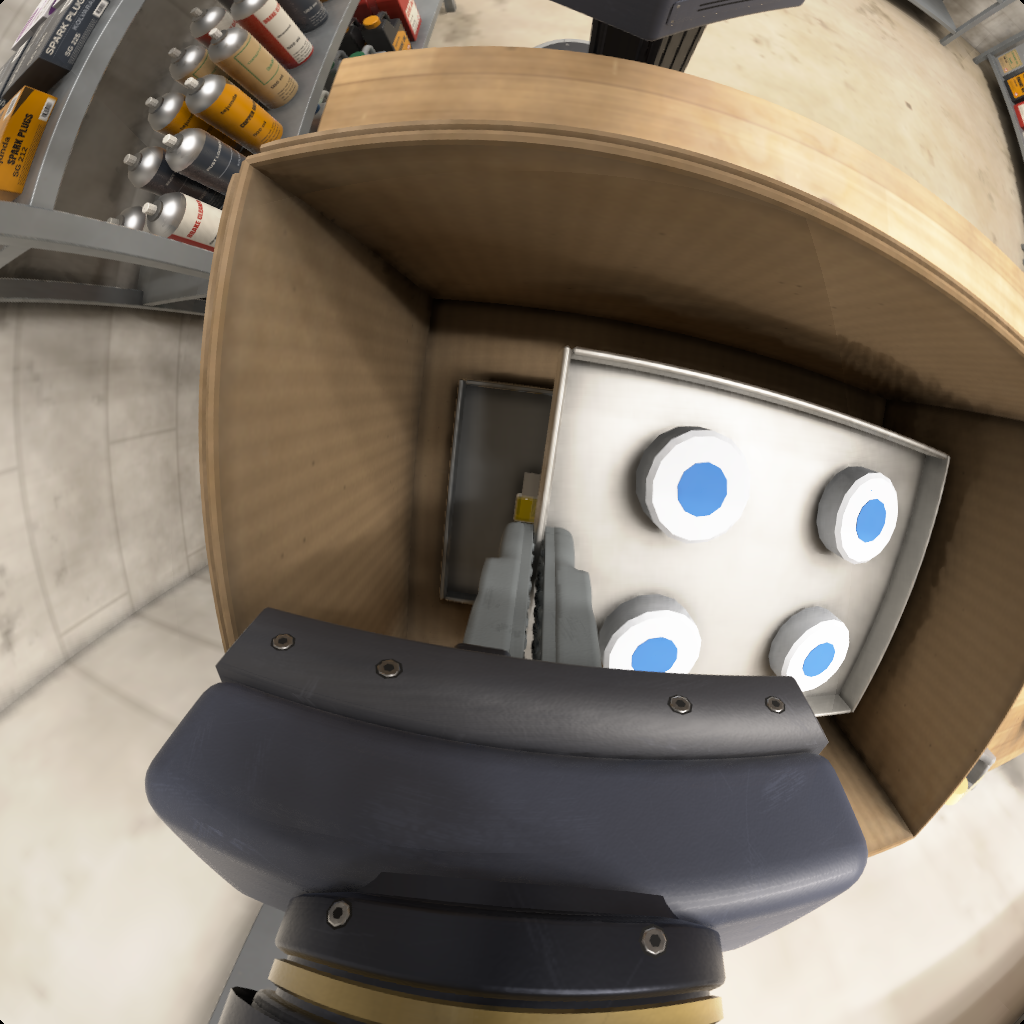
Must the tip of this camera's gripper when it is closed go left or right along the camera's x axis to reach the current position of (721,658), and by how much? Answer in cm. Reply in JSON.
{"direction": "right", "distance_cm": 9.1}

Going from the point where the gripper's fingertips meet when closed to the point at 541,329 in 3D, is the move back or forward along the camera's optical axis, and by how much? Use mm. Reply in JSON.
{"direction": "forward", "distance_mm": 43}

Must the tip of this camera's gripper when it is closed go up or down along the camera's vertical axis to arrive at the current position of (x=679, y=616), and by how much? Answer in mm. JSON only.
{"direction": "down", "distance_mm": 27}

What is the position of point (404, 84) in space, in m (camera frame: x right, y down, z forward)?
(-0.066, -0.261, 0.167)

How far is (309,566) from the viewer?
4.71 inches

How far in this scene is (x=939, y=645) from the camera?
137 millimetres

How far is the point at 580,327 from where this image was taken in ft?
0.672

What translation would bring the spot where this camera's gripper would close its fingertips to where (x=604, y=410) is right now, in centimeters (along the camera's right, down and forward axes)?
(2.5, -5.1, -1.0)

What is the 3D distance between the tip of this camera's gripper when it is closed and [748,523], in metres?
0.090

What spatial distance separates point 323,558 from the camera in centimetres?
12.9

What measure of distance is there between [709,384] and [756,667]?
141 millimetres

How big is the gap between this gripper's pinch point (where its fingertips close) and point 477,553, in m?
0.080

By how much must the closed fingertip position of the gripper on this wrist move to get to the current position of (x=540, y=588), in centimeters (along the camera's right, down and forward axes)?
(0.0, 1.0, -3.3)

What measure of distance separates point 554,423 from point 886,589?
20.4cm

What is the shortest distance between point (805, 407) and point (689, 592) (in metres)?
0.090

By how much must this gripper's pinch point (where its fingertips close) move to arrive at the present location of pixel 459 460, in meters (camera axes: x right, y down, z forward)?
(-0.036, -0.040, 0.060)

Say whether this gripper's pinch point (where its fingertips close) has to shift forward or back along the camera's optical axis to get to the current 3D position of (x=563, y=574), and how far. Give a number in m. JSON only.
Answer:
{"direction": "back", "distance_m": 0.036}

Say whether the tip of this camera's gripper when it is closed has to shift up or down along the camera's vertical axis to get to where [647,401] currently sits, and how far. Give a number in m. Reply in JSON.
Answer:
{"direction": "up", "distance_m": 0.054}

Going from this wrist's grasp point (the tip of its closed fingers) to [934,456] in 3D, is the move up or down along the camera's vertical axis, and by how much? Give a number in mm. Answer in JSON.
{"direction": "up", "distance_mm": 41}

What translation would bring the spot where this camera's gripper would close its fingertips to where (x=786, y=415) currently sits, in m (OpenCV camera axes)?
(0.103, -0.053, -0.013)
